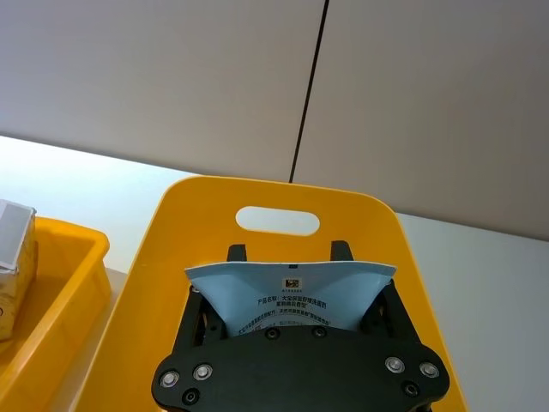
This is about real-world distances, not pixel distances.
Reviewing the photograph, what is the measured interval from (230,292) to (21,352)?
7.14 inches

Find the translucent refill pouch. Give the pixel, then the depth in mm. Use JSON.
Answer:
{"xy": [292, 293], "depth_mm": 134}

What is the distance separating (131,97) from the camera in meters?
0.415

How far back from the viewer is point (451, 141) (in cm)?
38.9

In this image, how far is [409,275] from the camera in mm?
253

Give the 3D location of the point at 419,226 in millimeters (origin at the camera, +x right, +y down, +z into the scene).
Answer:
(203, 29, 475)

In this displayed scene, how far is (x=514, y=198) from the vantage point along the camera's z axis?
0.442m

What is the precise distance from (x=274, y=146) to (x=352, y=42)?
0.515 ft

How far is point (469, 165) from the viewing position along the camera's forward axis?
1.343ft

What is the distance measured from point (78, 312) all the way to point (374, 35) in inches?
14.21

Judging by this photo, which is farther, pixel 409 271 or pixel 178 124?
pixel 178 124

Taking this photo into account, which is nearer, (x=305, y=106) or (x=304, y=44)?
(x=304, y=44)

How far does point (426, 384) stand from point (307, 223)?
33.9 centimetres

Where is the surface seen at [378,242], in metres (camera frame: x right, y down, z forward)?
(0.091, 0.033, 0.299)

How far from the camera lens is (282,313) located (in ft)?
0.440

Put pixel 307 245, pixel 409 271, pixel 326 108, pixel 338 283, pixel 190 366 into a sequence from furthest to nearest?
pixel 326 108
pixel 307 245
pixel 409 271
pixel 338 283
pixel 190 366

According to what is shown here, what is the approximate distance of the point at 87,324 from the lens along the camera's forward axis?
291 millimetres

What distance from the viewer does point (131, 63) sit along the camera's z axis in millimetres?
385
